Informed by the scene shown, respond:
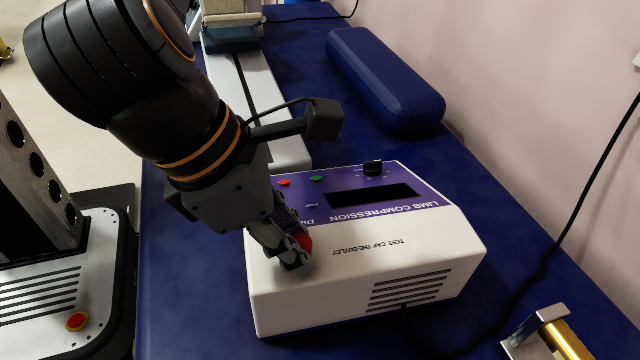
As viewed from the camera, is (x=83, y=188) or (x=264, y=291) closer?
(x=264, y=291)

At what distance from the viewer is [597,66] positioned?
0.52 metres

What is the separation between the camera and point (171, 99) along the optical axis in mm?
191

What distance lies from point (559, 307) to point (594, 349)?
5.02 inches

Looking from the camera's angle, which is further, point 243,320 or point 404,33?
point 404,33

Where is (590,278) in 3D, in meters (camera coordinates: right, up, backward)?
(0.411, -0.150, -0.538)

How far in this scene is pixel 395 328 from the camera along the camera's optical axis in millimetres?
463

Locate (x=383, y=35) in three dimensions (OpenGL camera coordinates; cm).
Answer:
(19.8, 45.0, -110.2)

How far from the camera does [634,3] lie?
0.46 m

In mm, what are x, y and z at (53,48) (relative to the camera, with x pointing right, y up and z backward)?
(-126, 62, -168)

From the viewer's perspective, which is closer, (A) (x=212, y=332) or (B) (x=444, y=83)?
(A) (x=212, y=332)

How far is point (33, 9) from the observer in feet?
8.86

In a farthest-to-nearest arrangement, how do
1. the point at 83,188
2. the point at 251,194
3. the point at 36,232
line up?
1. the point at 83,188
2. the point at 36,232
3. the point at 251,194

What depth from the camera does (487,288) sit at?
512 millimetres

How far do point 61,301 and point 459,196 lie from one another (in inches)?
36.62

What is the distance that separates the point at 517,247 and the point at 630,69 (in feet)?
0.96

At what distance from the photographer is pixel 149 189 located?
0.62 meters

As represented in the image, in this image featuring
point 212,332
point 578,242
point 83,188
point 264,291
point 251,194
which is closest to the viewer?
point 251,194

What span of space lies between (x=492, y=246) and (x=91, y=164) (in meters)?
1.60

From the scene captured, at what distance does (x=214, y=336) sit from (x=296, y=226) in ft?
0.66

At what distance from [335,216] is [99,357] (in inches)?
28.83

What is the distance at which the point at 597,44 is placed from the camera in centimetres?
51.5

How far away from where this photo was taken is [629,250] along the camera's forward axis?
526 millimetres
